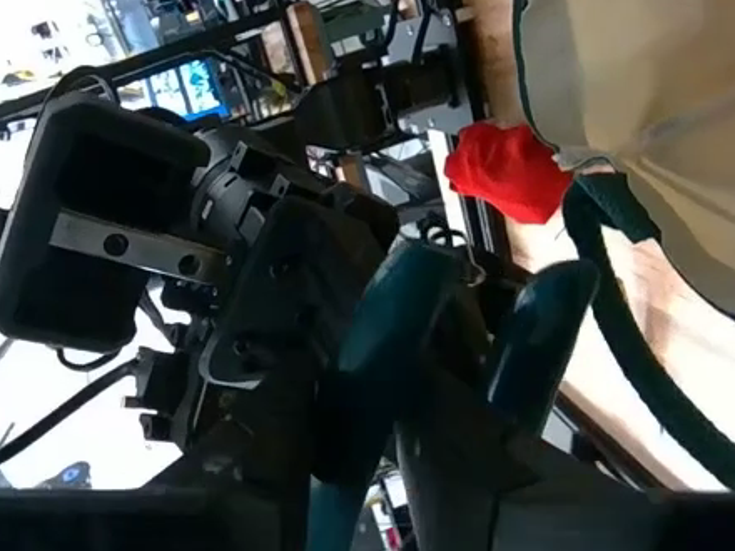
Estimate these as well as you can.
The camera sees the spot at pixel (233, 261) at a depth of 152 millimeters.
Looking at the spot at pixel (677, 45) and the spot at pixel (689, 349), the camera sits closer to the spot at pixel (677, 45).
From the viewpoint of this photo, the spot at pixel (458, 29) is 525 millimeters away.
Of the spot at pixel (445, 279) and the spot at pixel (314, 256), the more remote from the camera is the spot at pixel (314, 256).
The photo places the spot at pixel (552, 323) at a depth of 107 millimeters.
As the crow flies, the spot at pixel (233, 261) to the spot at pixel (445, 279) is 79 millimeters.
